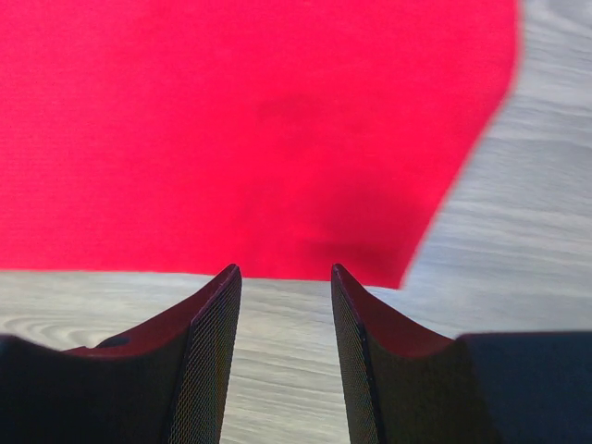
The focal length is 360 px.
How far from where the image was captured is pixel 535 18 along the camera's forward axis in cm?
15.4

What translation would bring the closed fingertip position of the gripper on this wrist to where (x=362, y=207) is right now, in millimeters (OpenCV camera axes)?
(39, -28, 38)

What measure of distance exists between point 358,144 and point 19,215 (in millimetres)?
201

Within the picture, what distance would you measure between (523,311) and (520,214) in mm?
55

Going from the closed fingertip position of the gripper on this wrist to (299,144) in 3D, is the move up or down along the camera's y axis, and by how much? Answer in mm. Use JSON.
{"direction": "up", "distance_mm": 59}

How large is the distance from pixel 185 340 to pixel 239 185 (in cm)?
12.1

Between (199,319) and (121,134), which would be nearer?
(199,319)

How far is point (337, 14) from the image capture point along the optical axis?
0.531 ft

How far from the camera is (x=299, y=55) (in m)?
0.169

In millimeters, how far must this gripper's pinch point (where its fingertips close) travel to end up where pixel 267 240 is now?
53

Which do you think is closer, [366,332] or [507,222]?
[366,332]

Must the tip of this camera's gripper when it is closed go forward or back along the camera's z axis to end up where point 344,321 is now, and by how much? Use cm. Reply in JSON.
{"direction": "back", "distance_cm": 4.2}

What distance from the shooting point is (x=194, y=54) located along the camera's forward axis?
174mm

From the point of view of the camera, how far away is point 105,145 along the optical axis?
0.193m

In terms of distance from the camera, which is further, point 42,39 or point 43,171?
point 43,171

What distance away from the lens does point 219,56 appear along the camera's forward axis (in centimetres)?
17.3

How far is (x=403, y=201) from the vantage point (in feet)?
0.601

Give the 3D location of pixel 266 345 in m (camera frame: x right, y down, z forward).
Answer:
(-0.019, 0.074, 0.220)

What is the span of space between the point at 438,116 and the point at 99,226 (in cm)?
19.2

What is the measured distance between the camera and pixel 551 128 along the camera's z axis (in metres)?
0.165

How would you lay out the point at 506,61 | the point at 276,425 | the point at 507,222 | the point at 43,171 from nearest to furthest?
1. the point at 506,61
2. the point at 507,222
3. the point at 43,171
4. the point at 276,425

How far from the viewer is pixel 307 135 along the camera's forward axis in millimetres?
180

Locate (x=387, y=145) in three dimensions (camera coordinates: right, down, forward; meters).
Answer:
(0.043, -0.038, 0.176)

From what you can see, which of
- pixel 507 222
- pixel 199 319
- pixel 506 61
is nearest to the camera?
pixel 199 319

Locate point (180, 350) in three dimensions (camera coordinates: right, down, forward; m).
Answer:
(-0.025, 0.027, 0.076)

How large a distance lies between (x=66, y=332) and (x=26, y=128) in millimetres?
131

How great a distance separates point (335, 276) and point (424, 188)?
0.076m
